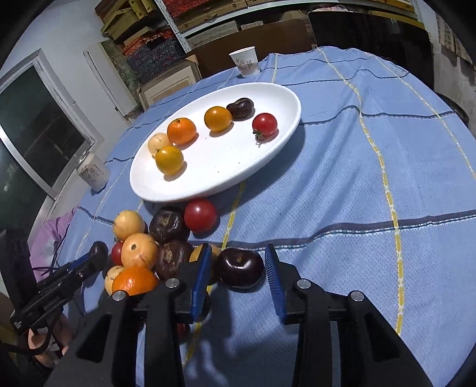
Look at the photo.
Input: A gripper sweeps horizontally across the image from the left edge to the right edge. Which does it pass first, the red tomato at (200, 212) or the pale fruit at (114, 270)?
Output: the pale fruit
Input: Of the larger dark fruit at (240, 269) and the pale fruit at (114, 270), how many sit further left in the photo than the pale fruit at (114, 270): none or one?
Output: none
